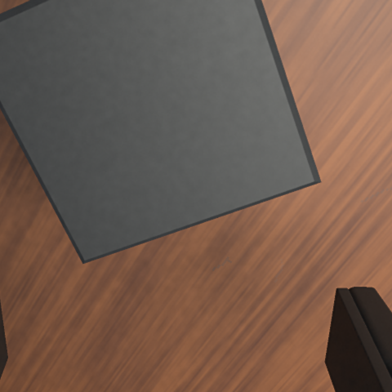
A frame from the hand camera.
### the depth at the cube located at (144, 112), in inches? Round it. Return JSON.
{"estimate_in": 4}

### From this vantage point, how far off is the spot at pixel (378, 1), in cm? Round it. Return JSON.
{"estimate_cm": 13}

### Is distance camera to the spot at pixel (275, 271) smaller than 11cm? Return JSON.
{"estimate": false}

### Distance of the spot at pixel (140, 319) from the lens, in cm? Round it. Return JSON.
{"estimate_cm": 16}

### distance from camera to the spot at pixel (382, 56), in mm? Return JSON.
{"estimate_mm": 133}

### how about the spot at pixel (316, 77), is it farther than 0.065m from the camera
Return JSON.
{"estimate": true}

